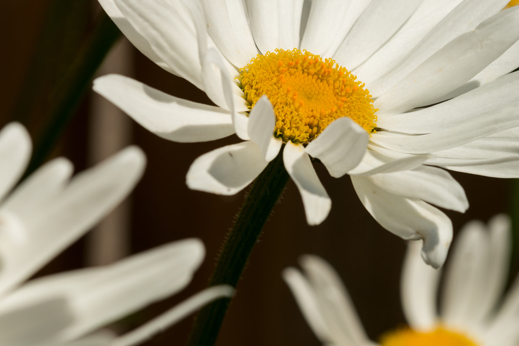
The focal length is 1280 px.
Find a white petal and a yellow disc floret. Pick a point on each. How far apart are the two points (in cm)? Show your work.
White petal: pixel (491, 96), depth ≈ 17.2 cm
Yellow disc floret: pixel (307, 93), depth ≈ 17.9 cm
Offset in the image plane ≈ 2.5 cm
Depth offset = 17.9 − 17.2 = 0.7 cm
Distance = √(offset in the image plane² + depth offset²) = √(2.5² + 0.7²) = 2.6 cm
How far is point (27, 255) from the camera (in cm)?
14.1
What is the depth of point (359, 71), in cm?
19.5
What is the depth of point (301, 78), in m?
0.18
